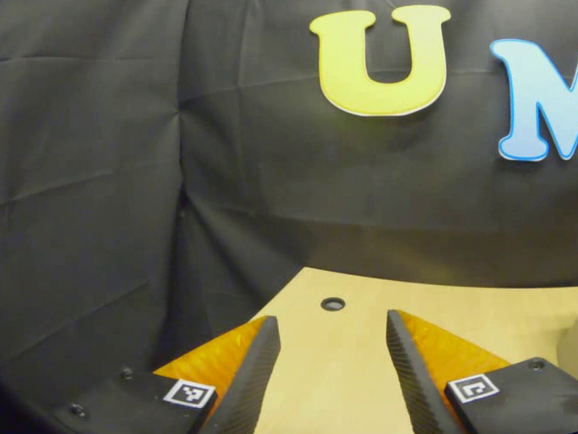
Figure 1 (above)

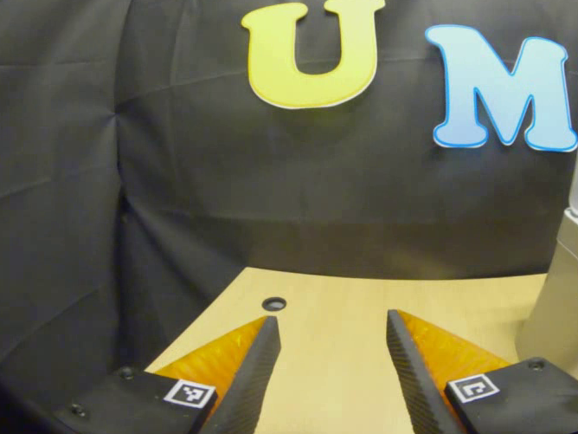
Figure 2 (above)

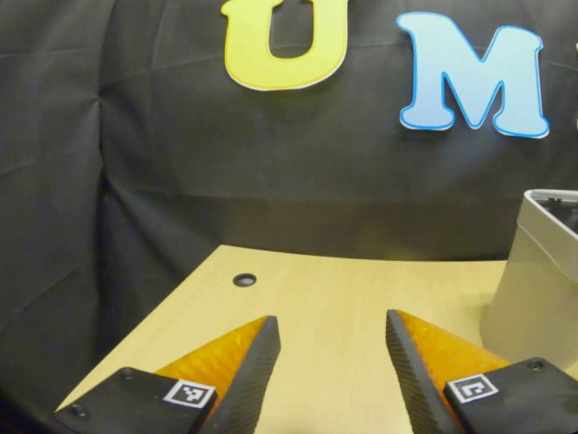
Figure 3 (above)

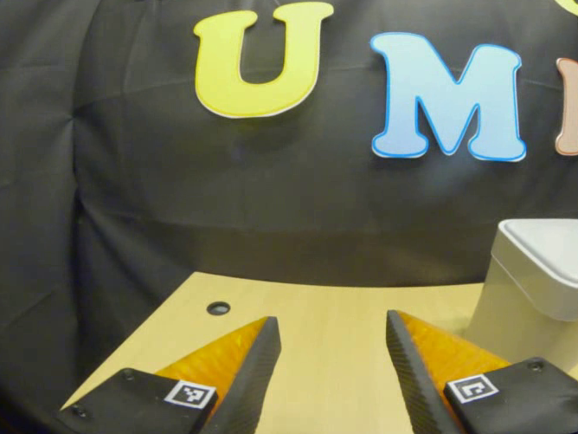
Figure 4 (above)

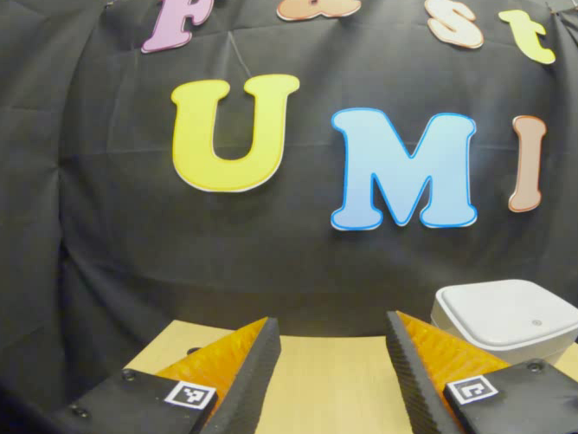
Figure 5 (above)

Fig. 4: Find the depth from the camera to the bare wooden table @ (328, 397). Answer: approximately 355mm
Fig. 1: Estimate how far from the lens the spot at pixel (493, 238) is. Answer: approximately 515mm
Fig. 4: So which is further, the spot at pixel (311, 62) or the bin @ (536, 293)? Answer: the spot at pixel (311, 62)
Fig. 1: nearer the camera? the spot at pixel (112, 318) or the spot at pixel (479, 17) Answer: the spot at pixel (479, 17)
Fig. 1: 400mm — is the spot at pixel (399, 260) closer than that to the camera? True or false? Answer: false
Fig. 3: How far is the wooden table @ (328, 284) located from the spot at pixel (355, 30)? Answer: approximately 649mm
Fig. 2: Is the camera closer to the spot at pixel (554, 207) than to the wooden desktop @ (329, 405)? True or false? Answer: false
